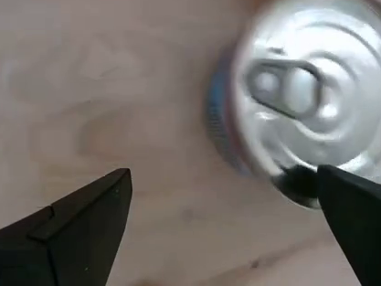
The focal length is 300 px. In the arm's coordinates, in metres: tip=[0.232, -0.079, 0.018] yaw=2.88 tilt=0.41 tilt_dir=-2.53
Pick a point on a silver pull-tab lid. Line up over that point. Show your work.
Silver pull-tab lid: pixel (321, 94)
Spot straight below the gripper: (194, 160)
Offset right in the picture ≈ 0.042 m
Offset up in the picture ≈ 0.030 m
Picture right, in the arm's axes = (cos(yaw), sin(yaw)) = (cos(2.88), sin(2.88)) = (-0.966, 0.259)
Picture up, in the arm's axes = (-sin(yaw), cos(yaw)) = (-0.259, -0.966)
Move = offset right × picture right + offset up × picture up = 0.042 × (-0.966, 0.259) + 0.030 × (-0.259, -0.966) = (-0.048, -0.018) m
Target = tip + move = (0.232, -0.079) + (-0.048, -0.018) = (0.184, -0.097) m
Length of the move = √((-0.048)² + (-0.018)²) = 0.051 m
Already lined up (within 0.02 m)? 0.051 ≥ 0.02, so no
